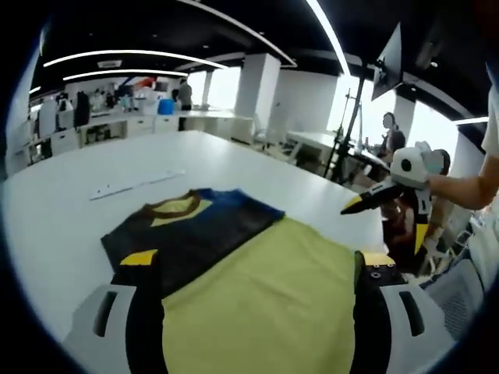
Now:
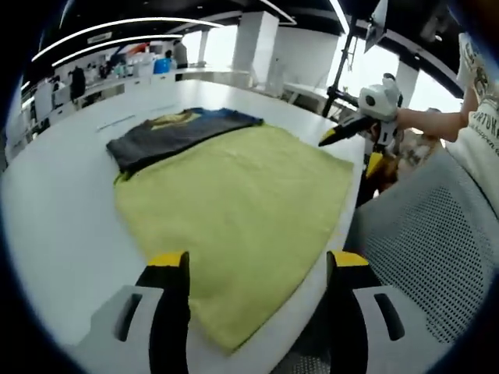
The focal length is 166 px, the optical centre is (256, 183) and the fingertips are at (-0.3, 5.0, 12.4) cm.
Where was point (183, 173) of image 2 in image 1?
[202, 317]
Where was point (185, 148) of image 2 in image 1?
[199, 273]
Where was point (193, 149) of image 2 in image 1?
[209, 275]
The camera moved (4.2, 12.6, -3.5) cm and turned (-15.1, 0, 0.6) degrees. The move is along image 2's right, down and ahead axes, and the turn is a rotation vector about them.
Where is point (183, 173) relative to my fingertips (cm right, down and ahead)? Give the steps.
In image 1: (202, 317)
Lens distortion: too large to triangulate
Estimated depth ≈ 20.9 cm
Right of the camera ≈ -9.9 cm
Down from the camera ≈ -1.4 cm
From the fingertips = (right, down, depth) − fingertips = (-9.9, -1.4, 20.9) − (-0.3, 5.0, 12.4) = (-9.6, -6.4, 8.5) cm
Is that point where the fingertips would close? no
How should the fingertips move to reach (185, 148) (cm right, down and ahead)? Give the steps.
In image 1: (199, 273)
Lens distortion: too large to triangulate
Estimated depth ≈ 25.3 cm
Right of the camera ≈ -11.7 cm
Down from the camera ≈ -5.9 cm
From the fingertips = (right, down, depth) − fingertips = (-11.7, -5.9, 25.3) − (-0.3, 5.0, 12.4) = (-11.4, -10.9, 12.9) cm
Is that point where the fingertips would close? no
